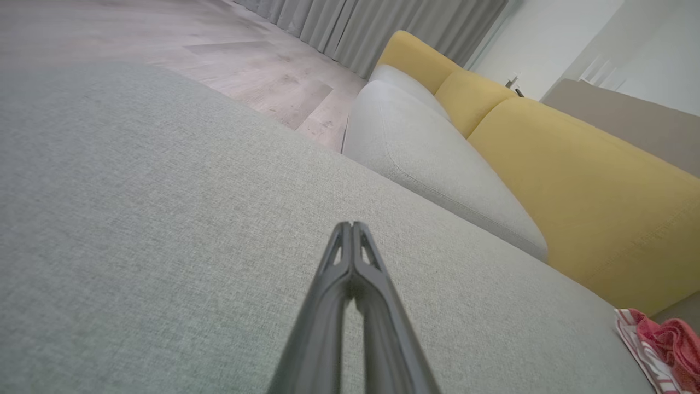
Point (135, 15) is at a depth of 132.6 cm.
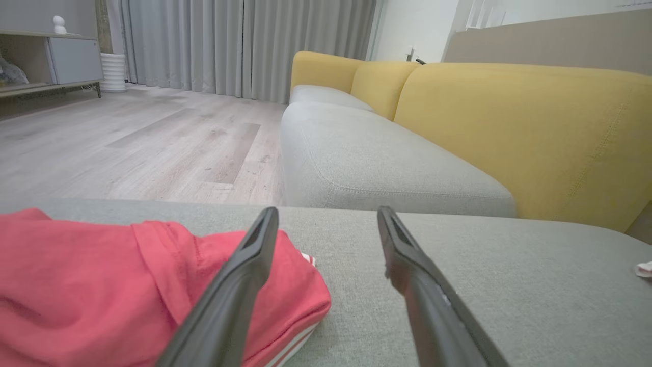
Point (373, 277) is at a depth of 22.6 cm.
